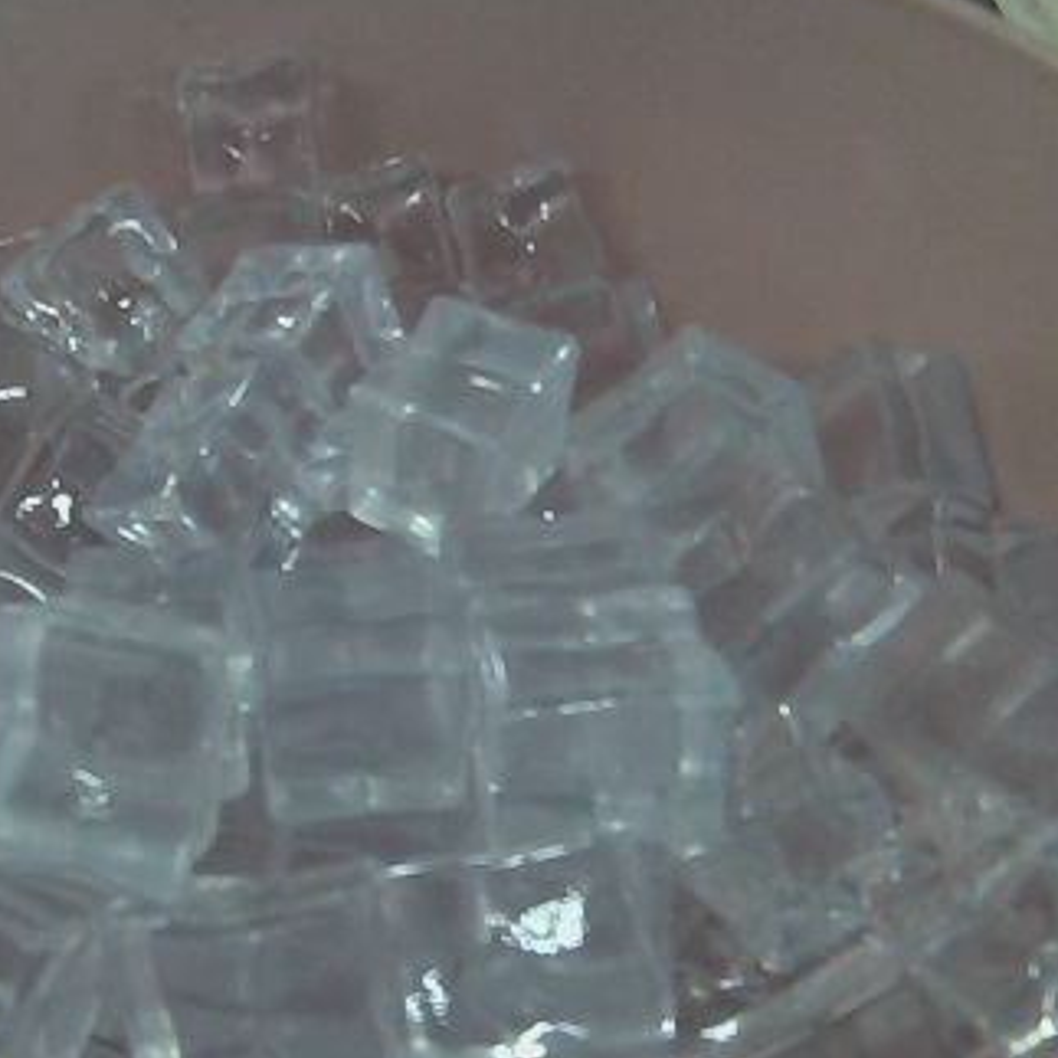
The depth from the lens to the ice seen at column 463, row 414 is 19.0 cm.
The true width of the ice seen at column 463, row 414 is 2.7 cm.
